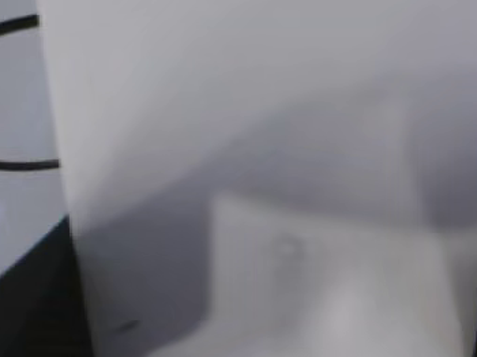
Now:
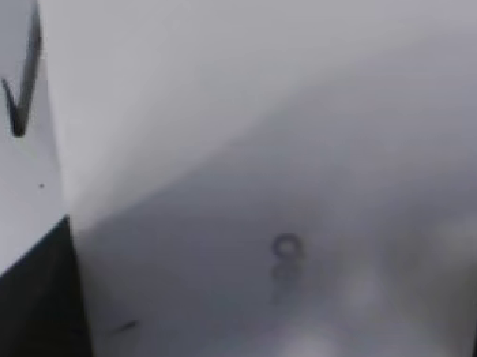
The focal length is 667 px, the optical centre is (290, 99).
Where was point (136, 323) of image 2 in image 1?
moved
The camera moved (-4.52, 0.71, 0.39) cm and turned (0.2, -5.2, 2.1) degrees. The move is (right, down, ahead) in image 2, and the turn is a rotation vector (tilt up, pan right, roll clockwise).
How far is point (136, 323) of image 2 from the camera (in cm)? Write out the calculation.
Same point in image 1: it moved, so can't triangulate
Depth ≈ 10.2 cm
